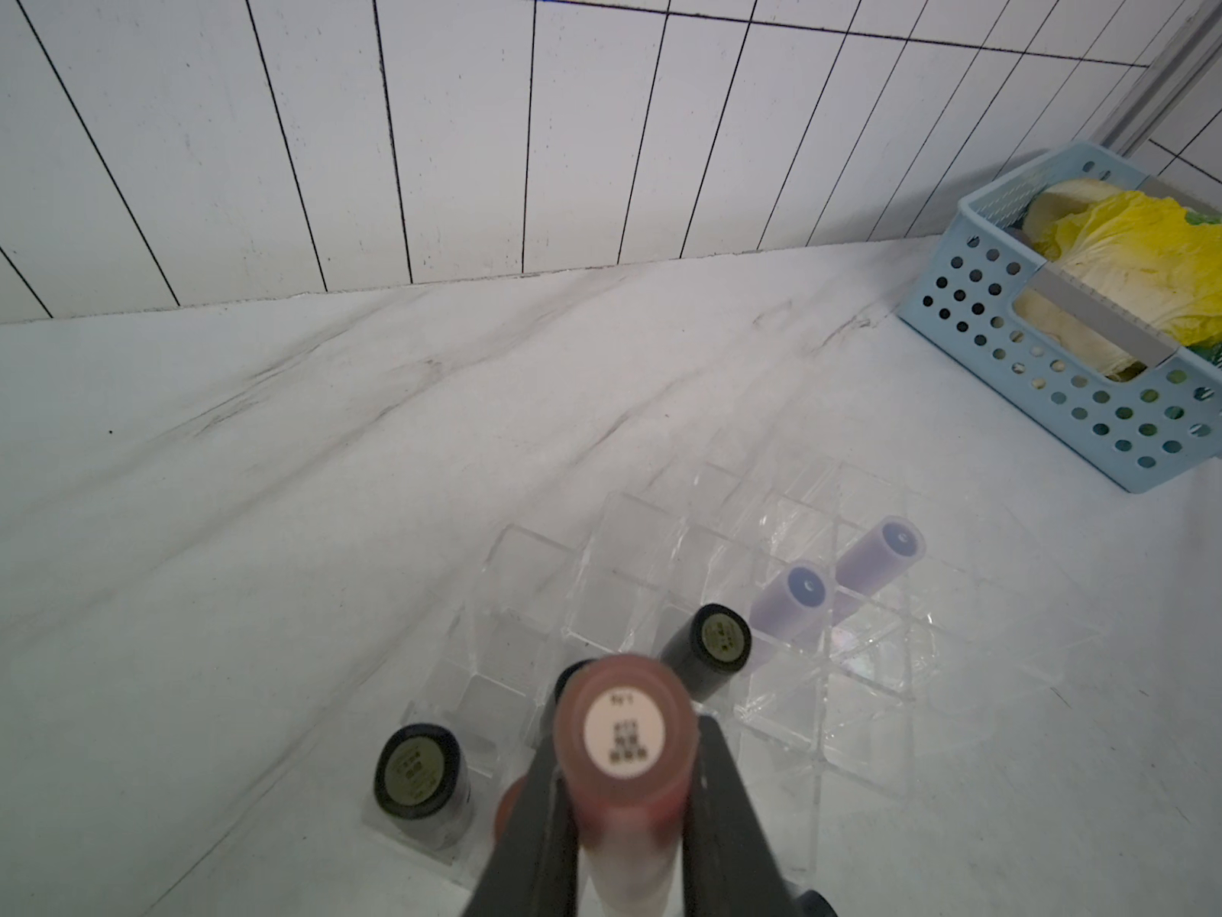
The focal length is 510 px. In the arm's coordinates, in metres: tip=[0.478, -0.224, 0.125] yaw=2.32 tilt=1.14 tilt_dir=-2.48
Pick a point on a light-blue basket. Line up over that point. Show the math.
Light-blue basket: pixel (1211, 403)
Where the gripper would land: (599, 752)
Gap right in the image ≈ 0.345 m
Gap up in the image ≈ 0.177 m
Image right, in the arm's axes = (cos(yaw), sin(yaw)) = (cos(2.32), sin(2.32)) = (-0.681, 0.732)
Image up, in the arm's axes = (-sin(yaw), cos(yaw)) = (-0.732, -0.681)
Move = gap right × image right + gap up × image up = 0.345 × (-0.681, 0.732) + 0.177 × (-0.732, -0.681) = (-0.365, 0.132) m
Goal = tip + move = (0.478, -0.224) + (-0.365, 0.132) = (0.113, -0.092) m
Distance to move = √((-0.365)² + 0.132²) = 0.388 m
Lined up before moving (within 0.02 m)? 0.388 ≥ 0.02, so no
